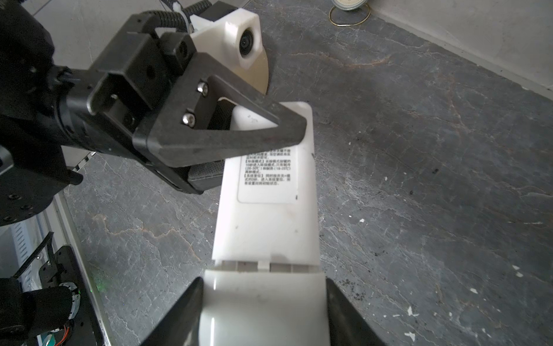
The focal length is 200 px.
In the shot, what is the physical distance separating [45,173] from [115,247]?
283 mm

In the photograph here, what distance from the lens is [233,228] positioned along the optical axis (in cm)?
9.6

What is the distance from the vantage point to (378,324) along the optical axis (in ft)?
0.84

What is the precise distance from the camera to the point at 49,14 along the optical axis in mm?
317

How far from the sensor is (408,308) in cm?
25.5

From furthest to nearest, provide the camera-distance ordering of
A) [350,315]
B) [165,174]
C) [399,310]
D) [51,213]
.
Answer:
[51,213] > [399,310] > [165,174] > [350,315]

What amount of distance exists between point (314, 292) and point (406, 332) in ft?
0.84

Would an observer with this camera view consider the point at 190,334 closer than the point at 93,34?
Yes

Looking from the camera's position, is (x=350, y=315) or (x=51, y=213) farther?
(x=51, y=213)

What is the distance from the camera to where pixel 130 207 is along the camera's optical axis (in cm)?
36.8

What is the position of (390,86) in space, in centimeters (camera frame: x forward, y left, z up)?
(34.5, -19.2, 13.7)

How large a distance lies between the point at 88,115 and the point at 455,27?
1.632 ft

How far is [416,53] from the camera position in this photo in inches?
13.93

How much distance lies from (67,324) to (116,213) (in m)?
0.18

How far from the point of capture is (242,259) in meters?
0.09

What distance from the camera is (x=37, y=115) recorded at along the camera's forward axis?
0.11 metres

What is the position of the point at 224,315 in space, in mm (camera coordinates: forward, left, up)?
(80, 22, -55)

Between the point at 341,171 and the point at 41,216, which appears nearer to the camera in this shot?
the point at 341,171

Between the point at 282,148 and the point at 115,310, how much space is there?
1.351ft

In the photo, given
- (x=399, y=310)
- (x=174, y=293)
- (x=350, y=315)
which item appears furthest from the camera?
(x=174, y=293)

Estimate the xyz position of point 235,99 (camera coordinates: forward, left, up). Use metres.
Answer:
(0.120, 0.026, 0.042)

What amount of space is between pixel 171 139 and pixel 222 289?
0.07 m

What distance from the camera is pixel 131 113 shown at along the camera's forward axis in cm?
10.0
